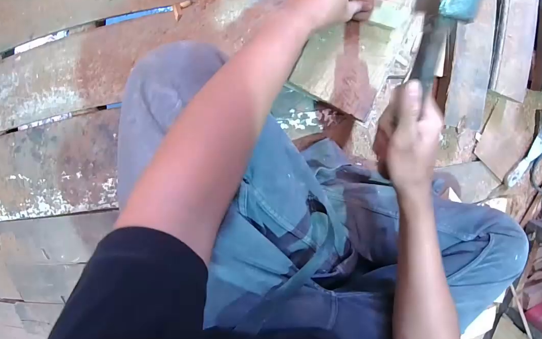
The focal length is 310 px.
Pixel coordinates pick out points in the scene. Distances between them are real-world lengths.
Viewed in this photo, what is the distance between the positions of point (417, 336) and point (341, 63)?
375 millimetres

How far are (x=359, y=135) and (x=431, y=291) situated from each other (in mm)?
306

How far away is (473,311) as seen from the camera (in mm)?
369

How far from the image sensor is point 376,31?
1.372 ft

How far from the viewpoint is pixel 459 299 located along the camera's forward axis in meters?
0.373

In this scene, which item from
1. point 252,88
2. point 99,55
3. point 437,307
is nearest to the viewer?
point 252,88

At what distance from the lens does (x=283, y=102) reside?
508 millimetres

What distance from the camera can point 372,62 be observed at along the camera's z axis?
0.435 metres

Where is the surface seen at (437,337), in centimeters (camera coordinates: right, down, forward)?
(17.8, 19.2, 27.9)

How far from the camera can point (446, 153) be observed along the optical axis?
0.563 meters

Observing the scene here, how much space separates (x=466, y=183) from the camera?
22.99 inches

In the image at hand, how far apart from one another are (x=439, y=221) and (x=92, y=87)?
1.945 ft

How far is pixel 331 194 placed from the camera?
1.520 ft

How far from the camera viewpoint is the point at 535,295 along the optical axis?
2.117 feet

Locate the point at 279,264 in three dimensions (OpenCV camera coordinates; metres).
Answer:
(0.008, 0.105, 0.337)

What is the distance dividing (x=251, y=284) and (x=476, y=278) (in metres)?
0.321

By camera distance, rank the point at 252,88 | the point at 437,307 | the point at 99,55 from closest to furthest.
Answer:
1. the point at 252,88
2. the point at 437,307
3. the point at 99,55

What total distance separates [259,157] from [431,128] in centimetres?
18.5

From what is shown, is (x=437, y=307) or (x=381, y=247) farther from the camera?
(x=381, y=247)

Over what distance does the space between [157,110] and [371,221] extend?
13.41 inches

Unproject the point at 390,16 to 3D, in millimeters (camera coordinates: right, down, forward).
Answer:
(161, -217, 380)

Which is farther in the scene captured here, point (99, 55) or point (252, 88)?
point (99, 55)

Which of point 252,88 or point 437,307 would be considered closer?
point 252,88
